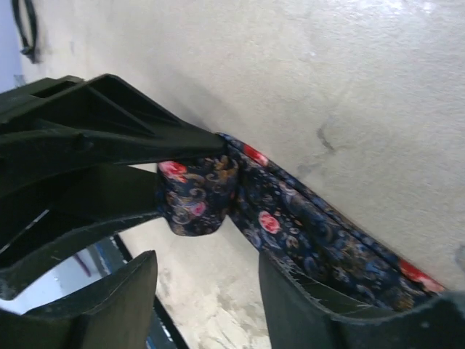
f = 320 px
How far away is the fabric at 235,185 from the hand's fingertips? around 0.046 m
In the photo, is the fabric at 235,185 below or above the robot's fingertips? above
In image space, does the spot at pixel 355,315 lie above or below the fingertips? below
